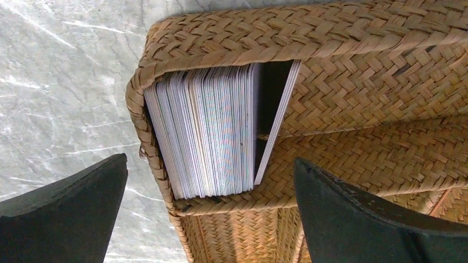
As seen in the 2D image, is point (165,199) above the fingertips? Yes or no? No
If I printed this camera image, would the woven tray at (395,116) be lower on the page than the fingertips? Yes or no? No
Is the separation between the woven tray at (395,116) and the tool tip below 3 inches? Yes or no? No
